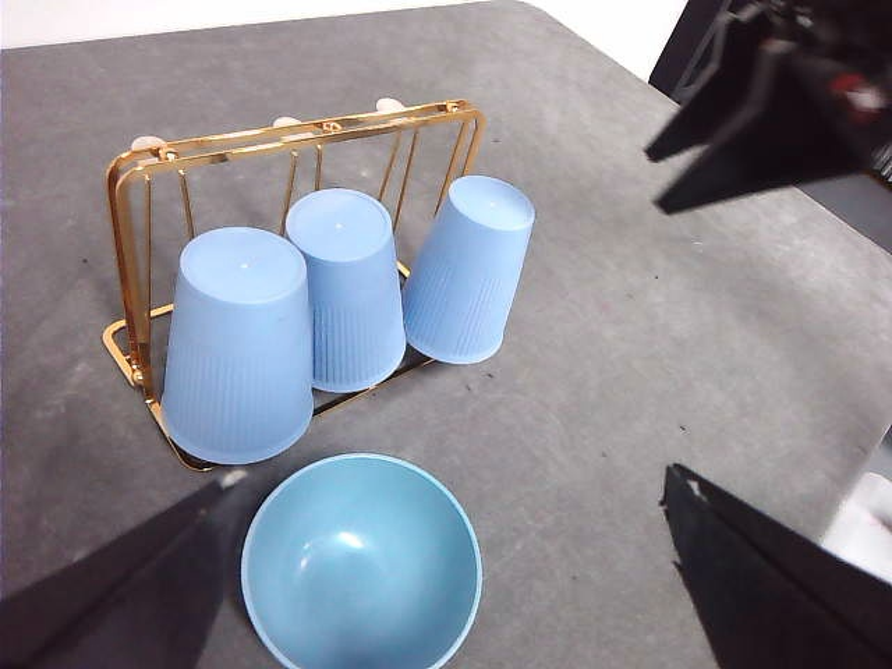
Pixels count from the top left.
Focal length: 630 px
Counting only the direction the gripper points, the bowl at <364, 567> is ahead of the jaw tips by 188 mm.
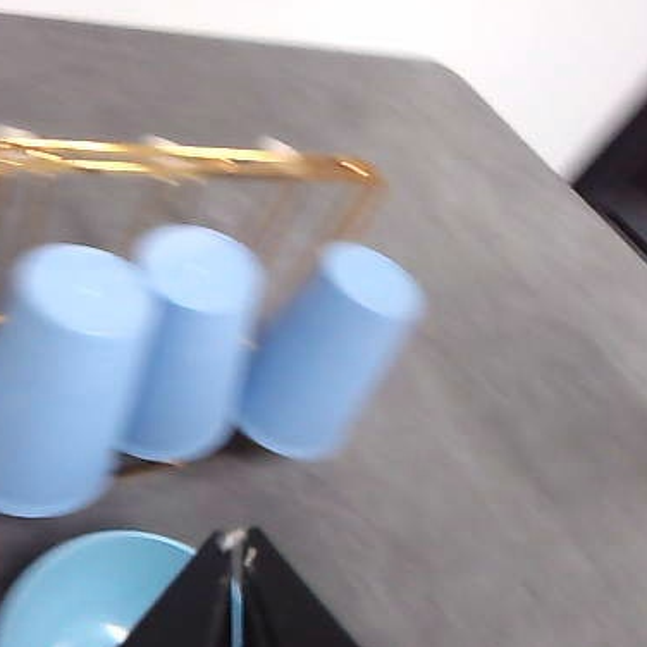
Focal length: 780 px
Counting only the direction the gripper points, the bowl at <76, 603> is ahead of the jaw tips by 198 mm.
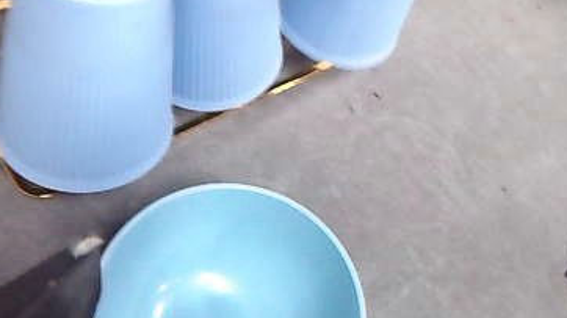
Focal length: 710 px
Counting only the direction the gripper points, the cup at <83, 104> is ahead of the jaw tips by 169 mm.
